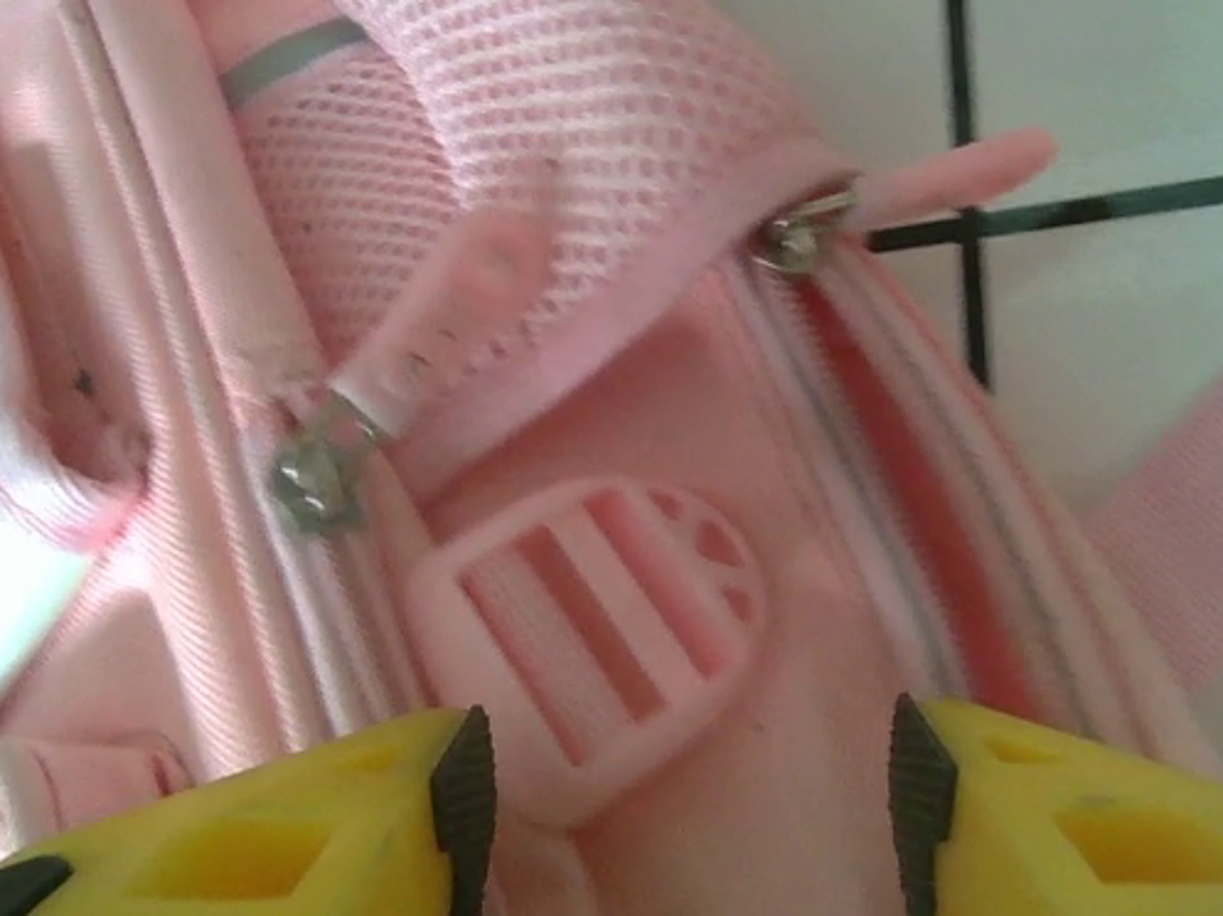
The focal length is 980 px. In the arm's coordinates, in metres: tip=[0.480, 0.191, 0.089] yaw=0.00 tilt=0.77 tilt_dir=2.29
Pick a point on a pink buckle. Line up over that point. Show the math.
Pink buckle: pixel (599, 624)
Spot straight below the gripper: (750, 731)
Gap right in the picture ≈ -0.014 m
Gap up in the picture ≈ 0.011 m
Picture right, in the arm's axes = (cos(yaw), sin(yaw)) = (cos(0.00), sin(0.00)) = (1.000, 0.000)
Picture up, in the arm's axes = (-sin(yaw), cos(yaw)) = (0.000, 1.000)
Move = gap right * picture right + gap up * picture up = -0.014 * (1.000, 0.000) + 0.011 * (0.000, 1.000) = (-0.014, 0.011) m
Target = tip + move = (0.480, 0.191) + (-0.014, 0.011) = (0.466, 0.202) m
Distance to move = sqrt((-0.014)^2 + 0.011^2) = 0.018 m
Lined up to begin with (within 0.02 m)? 0.018 < 0.02, so yes
